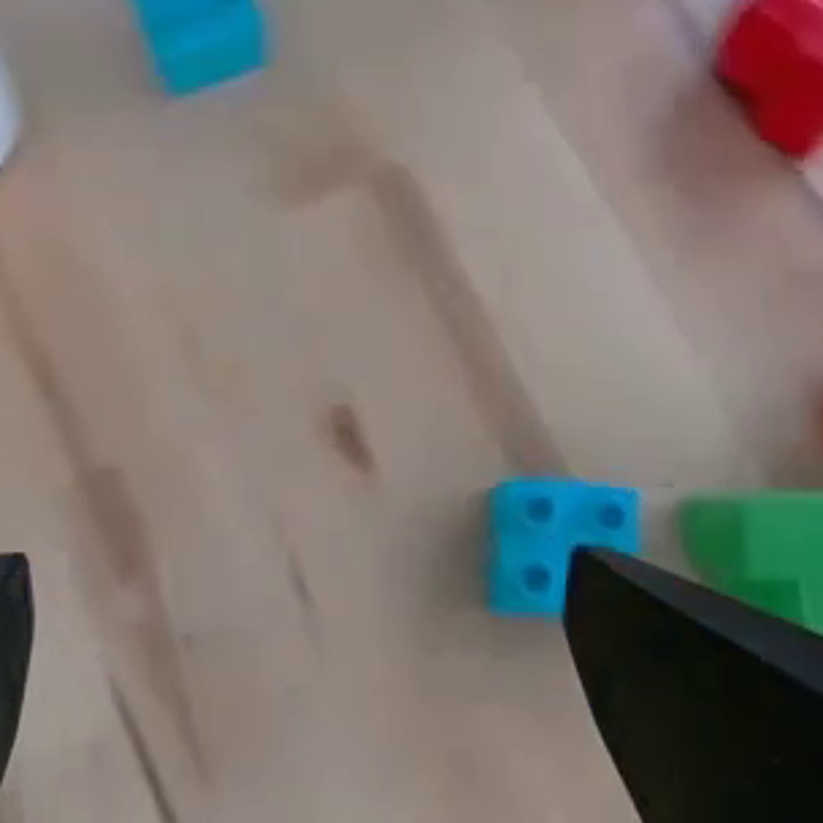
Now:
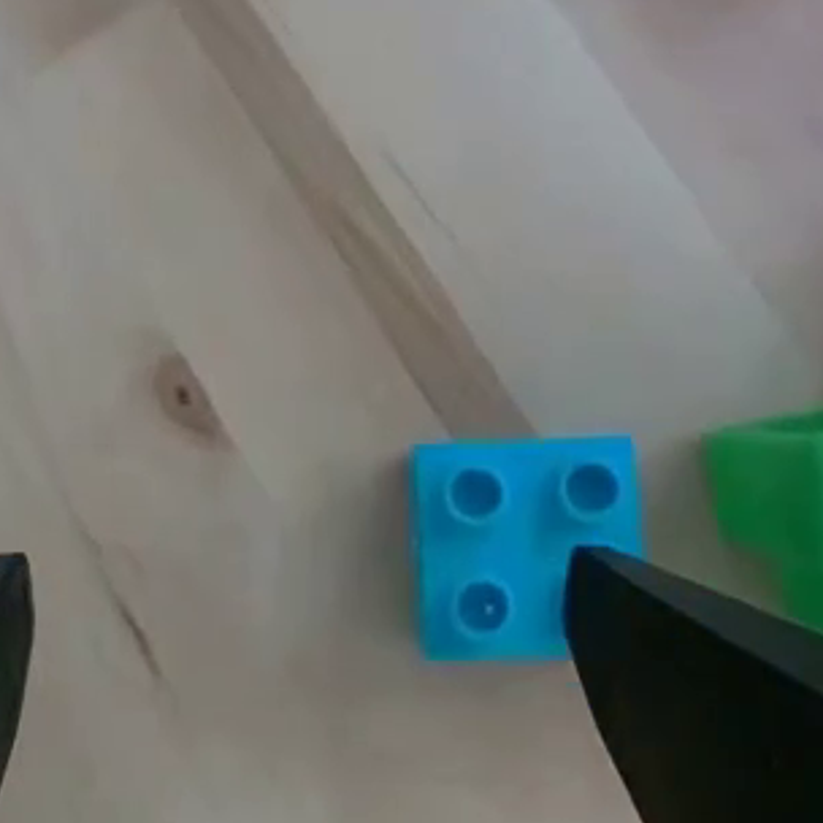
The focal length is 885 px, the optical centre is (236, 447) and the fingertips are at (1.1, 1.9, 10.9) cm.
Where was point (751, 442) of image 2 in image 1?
[710, 501]
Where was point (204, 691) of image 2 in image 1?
[341, 629]
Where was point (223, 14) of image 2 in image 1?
[404, 199]
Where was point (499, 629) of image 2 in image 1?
[547, 592]
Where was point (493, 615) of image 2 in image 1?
[543, 583]
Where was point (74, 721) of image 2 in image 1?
[251, 641]
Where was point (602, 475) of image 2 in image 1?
[617, 508]
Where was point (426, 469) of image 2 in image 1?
[508, 493]
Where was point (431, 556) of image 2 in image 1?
[507, 543]
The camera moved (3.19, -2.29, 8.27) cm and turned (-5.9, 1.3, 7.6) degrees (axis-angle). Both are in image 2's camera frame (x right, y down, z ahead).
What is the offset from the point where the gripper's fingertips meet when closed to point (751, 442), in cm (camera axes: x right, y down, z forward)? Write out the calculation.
Match in image 1: (710, 501)
Lens distortion: small
Corrected for the turn = (710, 501) rotated by (5.9, -1.3, -7.6) degrees = (683, 349)
Shift in y = 349 - 442 = -93 px
Pixels from centre = 349 - 447 = -98 px
Depth = (focal length * move down - pixels from centre * move ahead) / shift = (885 * (-2.29) - (-98) * 8.27) / (-93) = (-2026.65 - (-810.46)) / (-93) = -1216.19 / (-93) = 13.1 cm
Right of the camera = (x - centre x) * depth / focal length = (751 - 236) * 13.1 / 885 = 7.6 cm
Down from the camera = (y - centre y) * depth / focal length = (442 - 447) * 13.1 / 885 = -0.1 cm
From the fingertips = (right, down, depth) - fingertips = (7.6, -0.1, 13.1) - (1.1, 1.9, 10.9) = (6.5, -2.0, 2.2) cm
Between the fingers? no
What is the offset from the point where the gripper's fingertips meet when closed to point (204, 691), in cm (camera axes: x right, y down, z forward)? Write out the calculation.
Match in image 1: (341, 629)
Lens distortion: small
Corrected for the turn = (341, 629) rotated by (5.9, -1.3, -7.6) degrees = (336, 522)
Shift in y = 522 - 691 = -169 px
Pixels from centre = 522 - 447 = 75 px
Depth = (focal length * move down - pixels from centre * move ahead) / shift = (885 * (-2.29) - 75 * 8.27) / (-169) = (-2026.65 - 620.25) / (-169) = -2646.9 / (-169) = 15.7 cm
Right of the camera = (x - centre x) * depth / focal length = (204 - 236) * 15.7 / 885 = -0.6 cm
Down from the camera = (y - centre y) * depth / focal length = (691 - 447) * 15.7 / 885 = 4.3 cm
From the fingertips = (right, down, depth) - fingertips = (-0.6, 4.3, 15.7) - (1.1, 1.9, 10.9) = (-1.7, 2.4, 4.8) cm
Between the fingers? no
